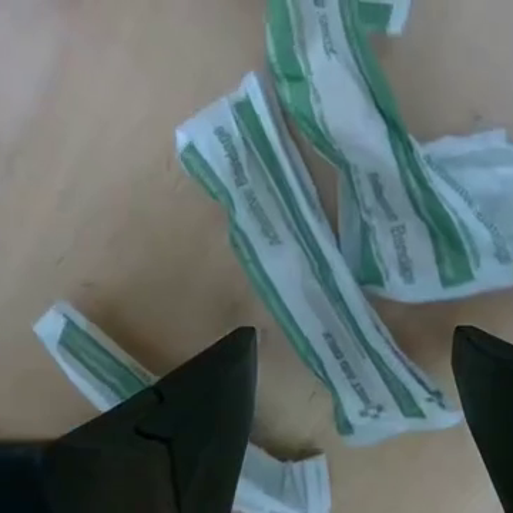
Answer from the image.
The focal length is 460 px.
The gripper should line up with the white-green packet seen at 425,251. Does that mean moving down or up in the image?
A. up
B. down
-> A.
The white-green packet seen at 425,251 is the target. Which way does the white packet seen at 241,158 have to move in the image to reach it, right or left?
A. left
B. right
-> B.
In the camera frame, which vertical direction should the end effector take to move away from the white packet seen at 241,158: up or down?
A. up
B. down
-> B.
